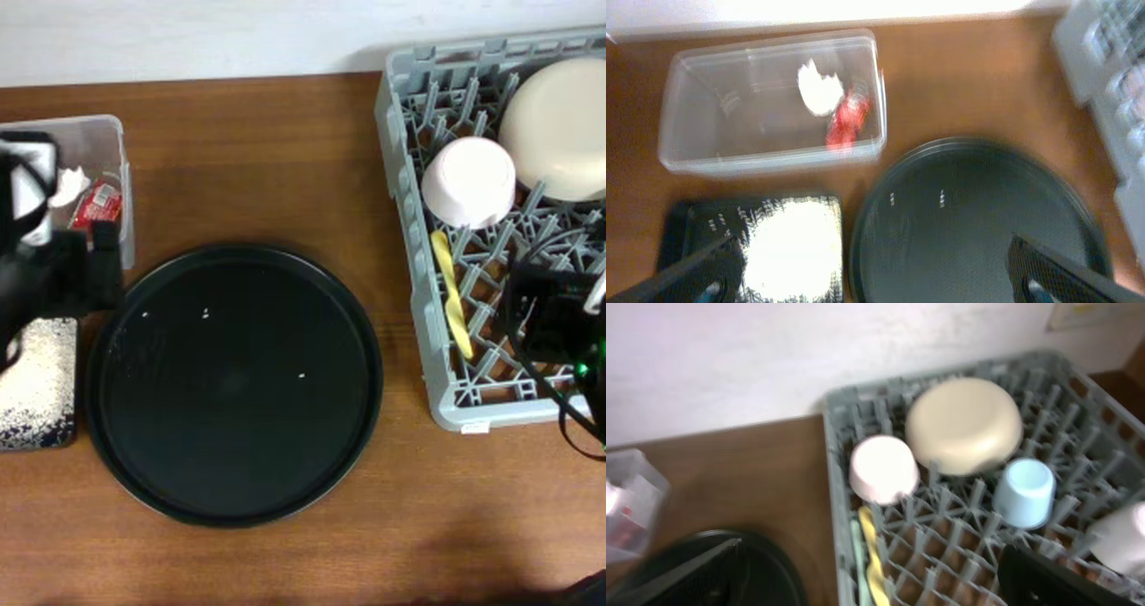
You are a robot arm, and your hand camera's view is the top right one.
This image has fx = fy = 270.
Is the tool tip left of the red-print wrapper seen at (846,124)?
No.

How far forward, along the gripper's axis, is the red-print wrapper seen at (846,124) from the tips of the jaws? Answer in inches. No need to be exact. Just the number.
15

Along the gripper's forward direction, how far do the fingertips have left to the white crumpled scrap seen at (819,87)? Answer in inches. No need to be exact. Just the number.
16

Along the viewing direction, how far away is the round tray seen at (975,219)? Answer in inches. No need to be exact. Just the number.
17

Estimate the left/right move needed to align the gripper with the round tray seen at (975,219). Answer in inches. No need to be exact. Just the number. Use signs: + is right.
+6

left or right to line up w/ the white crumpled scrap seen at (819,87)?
left

